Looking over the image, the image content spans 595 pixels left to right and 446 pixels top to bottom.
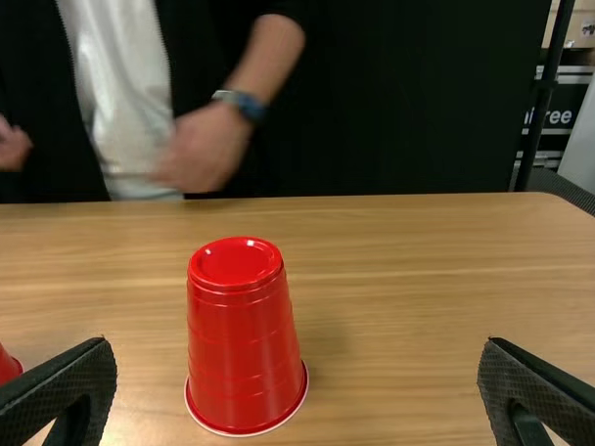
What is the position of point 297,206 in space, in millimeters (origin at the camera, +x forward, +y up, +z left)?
(603, 26, 1)

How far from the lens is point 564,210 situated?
58.4 cm

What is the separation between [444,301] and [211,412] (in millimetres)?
252

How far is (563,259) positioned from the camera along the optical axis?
0.458m

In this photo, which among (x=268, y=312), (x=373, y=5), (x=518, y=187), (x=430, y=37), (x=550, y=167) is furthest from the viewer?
(x=550, y=167)

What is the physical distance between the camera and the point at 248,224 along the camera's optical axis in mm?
550

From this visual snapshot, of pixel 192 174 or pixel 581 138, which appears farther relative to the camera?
pixel 581 138

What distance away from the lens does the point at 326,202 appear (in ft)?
2.030

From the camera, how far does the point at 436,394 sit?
11.39 inches

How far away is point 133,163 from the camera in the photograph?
0.627m

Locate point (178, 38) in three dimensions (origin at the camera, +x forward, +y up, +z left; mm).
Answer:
(562, 277, 178)

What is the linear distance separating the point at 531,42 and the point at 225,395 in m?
0.978

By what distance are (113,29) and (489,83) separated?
0.781m

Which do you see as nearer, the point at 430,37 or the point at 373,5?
the point at 373,5

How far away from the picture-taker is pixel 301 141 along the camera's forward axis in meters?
0.821

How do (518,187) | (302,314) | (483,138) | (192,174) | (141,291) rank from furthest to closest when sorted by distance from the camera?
(518,187), (483,138), (192,174), (141,291), (302,314)

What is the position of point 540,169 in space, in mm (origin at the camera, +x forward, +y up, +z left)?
(2103, 298, -1354)

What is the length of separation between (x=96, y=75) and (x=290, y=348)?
51.5cm

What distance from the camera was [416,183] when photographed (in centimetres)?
94.7

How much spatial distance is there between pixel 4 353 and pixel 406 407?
31.3 centimetres

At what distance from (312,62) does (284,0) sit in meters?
0.189

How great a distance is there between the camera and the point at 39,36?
1.798 feet

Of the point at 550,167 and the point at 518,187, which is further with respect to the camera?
the point at 550,167
